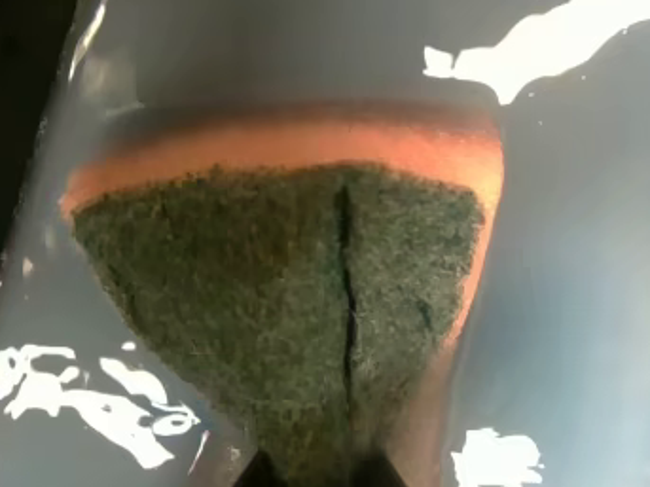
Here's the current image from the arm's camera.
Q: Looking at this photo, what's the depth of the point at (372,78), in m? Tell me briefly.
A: The distance between the lens and the point at (372,78) is 0.086 m.
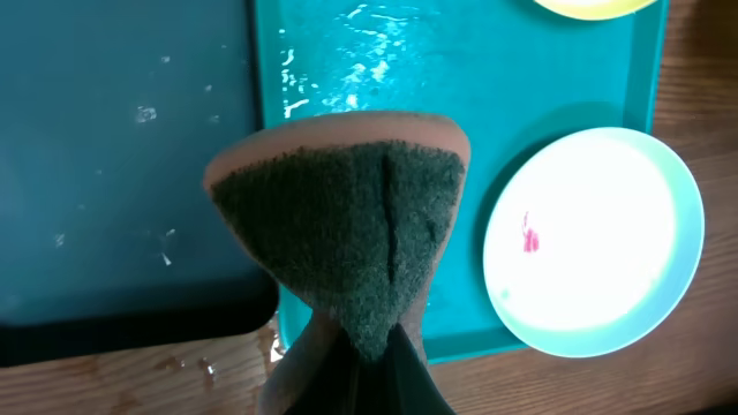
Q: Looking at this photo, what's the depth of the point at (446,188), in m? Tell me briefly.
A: The distance between the lens and the point at (446,188) is 0.082 m.
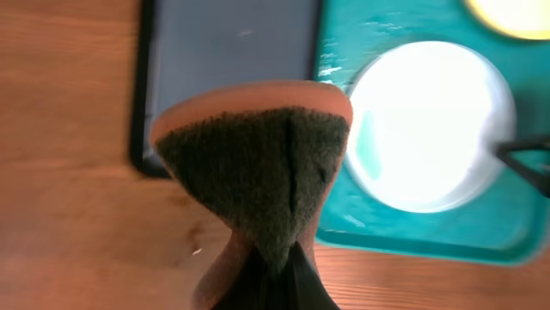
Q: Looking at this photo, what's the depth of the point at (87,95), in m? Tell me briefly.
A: The distance between the lens and the point at (87,95) is 0.313 m.
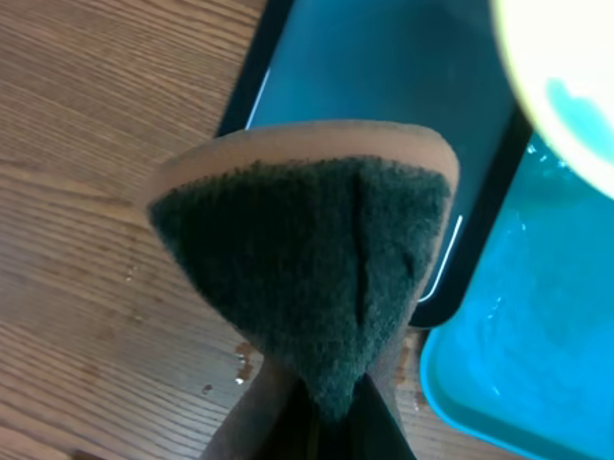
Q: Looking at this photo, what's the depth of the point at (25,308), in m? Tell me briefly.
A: The distance between the lens and the point at (25,308) is 0.343 m.
